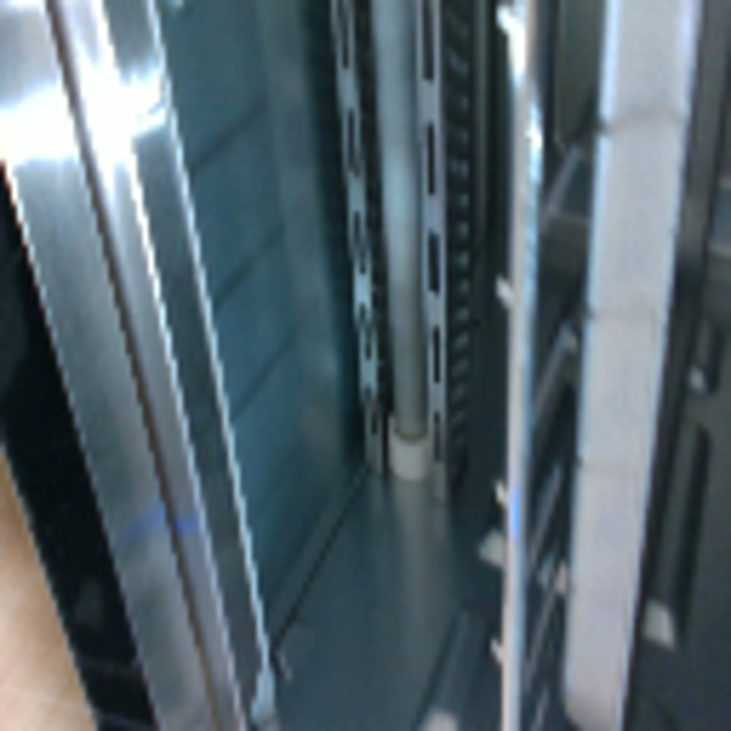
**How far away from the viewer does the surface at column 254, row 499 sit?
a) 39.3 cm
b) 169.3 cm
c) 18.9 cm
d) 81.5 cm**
c

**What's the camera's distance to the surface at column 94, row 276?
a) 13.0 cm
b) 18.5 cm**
a

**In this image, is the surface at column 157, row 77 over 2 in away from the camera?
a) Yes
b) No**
a

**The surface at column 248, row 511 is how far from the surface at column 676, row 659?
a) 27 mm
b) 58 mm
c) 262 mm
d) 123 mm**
d

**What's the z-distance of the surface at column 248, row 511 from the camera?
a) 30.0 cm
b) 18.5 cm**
b

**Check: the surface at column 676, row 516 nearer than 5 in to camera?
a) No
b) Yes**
a

